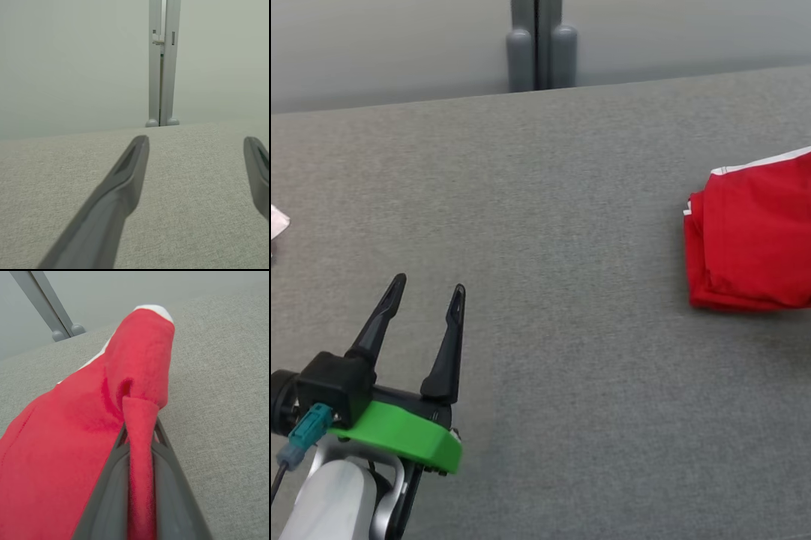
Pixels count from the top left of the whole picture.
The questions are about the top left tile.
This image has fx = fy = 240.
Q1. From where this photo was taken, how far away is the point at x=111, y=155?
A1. Close to 14.0 inches.

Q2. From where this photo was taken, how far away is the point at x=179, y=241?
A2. Close to 8.8 inches.

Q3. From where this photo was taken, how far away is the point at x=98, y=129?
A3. Close to 29.3 inches.

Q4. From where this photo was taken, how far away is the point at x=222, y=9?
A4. Close to 24.3 inches.

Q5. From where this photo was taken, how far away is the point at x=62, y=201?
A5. Close to 11.0 inches.

